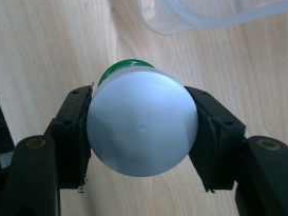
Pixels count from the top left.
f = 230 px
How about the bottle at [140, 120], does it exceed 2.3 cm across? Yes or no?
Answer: Yes.
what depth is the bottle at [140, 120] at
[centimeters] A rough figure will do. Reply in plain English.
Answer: The camera is 8 cm from the bottle at [140, 120].
